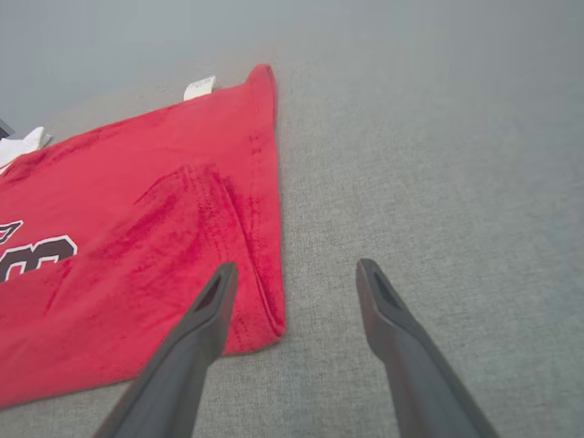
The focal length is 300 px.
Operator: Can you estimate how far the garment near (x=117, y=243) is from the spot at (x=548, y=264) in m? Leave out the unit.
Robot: 0.218
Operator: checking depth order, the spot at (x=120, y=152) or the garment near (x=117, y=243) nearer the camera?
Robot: garment near (x=117, y=243)
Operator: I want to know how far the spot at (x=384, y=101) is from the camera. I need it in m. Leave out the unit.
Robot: 0.205
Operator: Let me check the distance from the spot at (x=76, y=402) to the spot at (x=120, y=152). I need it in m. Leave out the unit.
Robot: 0.190
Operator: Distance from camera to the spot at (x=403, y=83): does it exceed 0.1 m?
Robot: Yes.
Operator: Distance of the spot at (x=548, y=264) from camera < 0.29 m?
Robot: Yes.
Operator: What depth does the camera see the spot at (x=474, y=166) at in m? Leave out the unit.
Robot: 0.156
